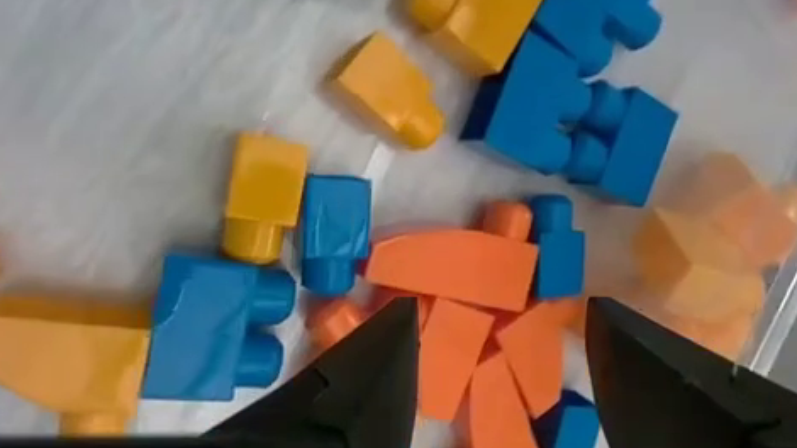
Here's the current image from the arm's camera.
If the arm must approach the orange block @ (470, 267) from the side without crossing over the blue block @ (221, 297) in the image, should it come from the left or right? Right.
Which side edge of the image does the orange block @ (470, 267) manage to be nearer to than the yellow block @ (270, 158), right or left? Right.
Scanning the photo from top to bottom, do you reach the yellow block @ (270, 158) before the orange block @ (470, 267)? Yes.
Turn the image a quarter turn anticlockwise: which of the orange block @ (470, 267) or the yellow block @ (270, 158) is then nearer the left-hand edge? The yellow block.
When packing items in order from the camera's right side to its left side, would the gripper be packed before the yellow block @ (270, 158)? Yes.
